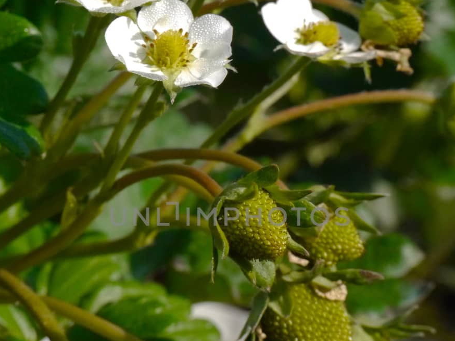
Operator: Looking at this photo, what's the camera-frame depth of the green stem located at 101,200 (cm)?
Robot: 27.4 centimetres
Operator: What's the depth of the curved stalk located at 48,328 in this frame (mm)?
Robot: 271 millimetres
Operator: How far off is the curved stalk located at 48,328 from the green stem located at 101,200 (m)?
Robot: 0.028 metres
